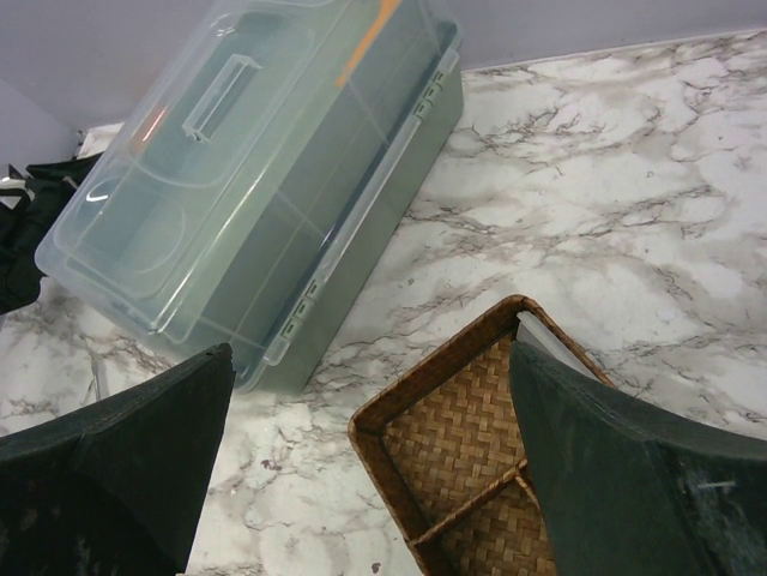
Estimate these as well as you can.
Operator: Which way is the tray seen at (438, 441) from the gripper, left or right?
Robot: Right
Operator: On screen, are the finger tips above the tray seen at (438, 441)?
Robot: Yes
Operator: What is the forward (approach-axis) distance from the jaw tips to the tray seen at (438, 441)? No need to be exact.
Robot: 10 cm
